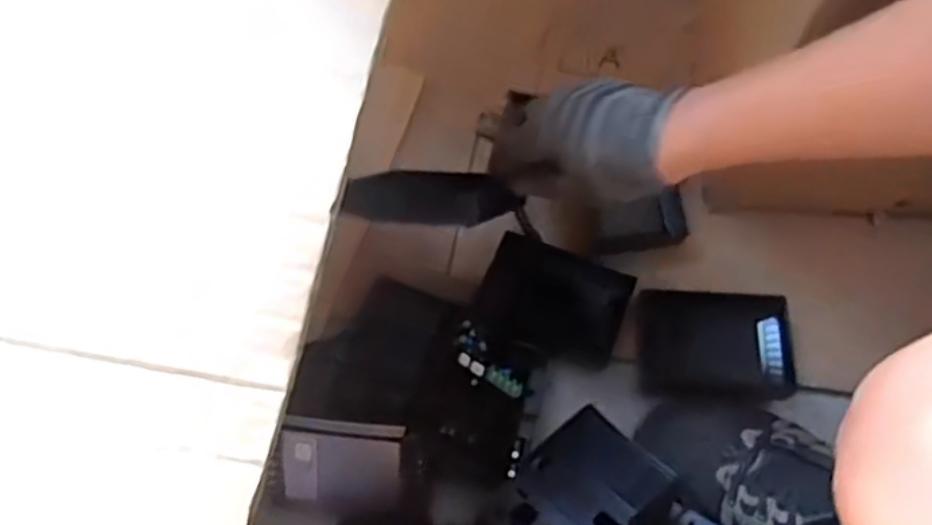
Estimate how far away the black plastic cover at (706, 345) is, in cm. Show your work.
Endpoints: (637, 342), (792, 350)
Actual size ≈ 13.3 cm
Size in the image = √((792 - 637)² + (350 - 342)²) = 155 px
Focal length ≈ 780 px
Distance from the camera = focal length · actual size / size in the image = 780 · 13.3 / 155 = 66.9 cm
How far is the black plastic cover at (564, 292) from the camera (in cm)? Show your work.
Endpoints: (482, 280), (620, 328)
Actual size ≈ 12.9 cm
Size in the image = √((620 - 482)² + (328 - 280)²) = 146 px
Distance from the camera = focal length · actual size / size in the image = 780 · 12.9 / 146 = 68.9 cm
